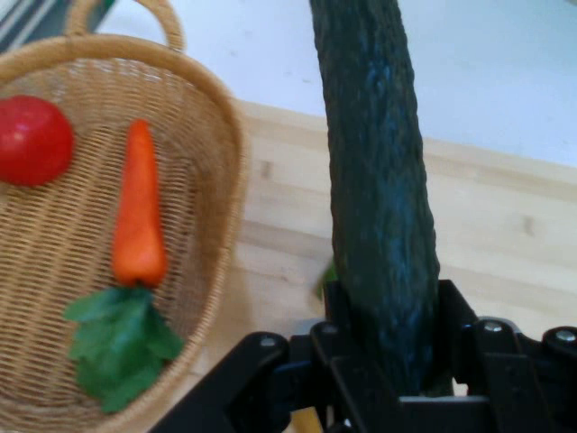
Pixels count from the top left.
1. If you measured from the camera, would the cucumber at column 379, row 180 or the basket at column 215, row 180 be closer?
the cucumber
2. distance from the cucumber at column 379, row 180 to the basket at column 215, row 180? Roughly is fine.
35 cm
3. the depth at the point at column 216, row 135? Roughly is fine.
50 cm
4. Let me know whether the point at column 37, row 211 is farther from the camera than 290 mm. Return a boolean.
true
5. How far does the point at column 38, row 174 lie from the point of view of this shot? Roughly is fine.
46 cm
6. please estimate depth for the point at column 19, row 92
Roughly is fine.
50 cm
